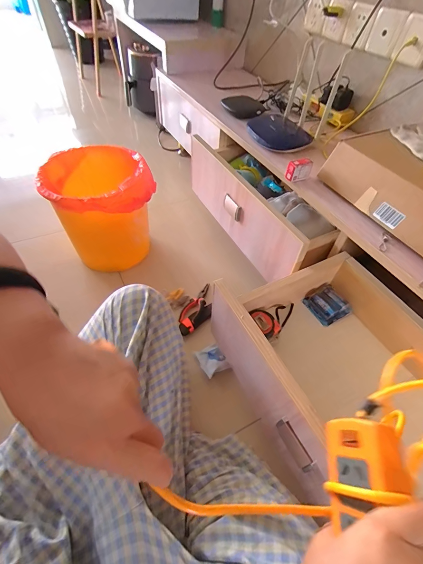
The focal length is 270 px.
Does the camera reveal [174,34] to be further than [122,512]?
Yes

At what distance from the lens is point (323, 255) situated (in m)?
0.63

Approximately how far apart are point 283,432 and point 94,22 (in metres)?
2.30

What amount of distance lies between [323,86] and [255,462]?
3.316 ft

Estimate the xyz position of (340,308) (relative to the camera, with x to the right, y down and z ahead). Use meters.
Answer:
(0.278, 0.058, 0.588)

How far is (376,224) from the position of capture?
0.54 meters

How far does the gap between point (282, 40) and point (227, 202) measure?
73.3 cm

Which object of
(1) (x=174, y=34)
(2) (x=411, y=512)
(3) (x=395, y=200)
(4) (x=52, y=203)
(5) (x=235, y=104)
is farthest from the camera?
(1) (x=174, y=34)

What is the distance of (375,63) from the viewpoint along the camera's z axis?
722 mm

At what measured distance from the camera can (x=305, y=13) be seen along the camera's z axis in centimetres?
84.6

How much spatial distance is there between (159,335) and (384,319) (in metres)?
0.48

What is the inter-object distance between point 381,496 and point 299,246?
41.5cm

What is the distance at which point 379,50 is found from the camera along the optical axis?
698 mm

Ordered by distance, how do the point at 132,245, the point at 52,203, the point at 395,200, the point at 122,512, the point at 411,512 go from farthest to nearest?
1. the point at 132,245
2. the point at 52,203
3. the point at 395,200
4. the point at 122,512
5. the point at 411,512

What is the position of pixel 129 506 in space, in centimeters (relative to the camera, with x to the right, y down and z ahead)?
(-10.0, 27.4, 33.2)

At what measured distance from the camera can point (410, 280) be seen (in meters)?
0.46

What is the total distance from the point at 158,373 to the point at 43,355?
0.824 feet

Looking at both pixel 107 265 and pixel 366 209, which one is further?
pixel 107 265

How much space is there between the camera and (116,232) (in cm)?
70.9

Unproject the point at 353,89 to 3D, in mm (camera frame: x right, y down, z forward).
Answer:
(404, -547, 776)

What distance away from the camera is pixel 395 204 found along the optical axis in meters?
0.51

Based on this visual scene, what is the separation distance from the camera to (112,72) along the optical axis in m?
2.04

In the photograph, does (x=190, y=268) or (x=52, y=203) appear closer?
(x=52, y=203)
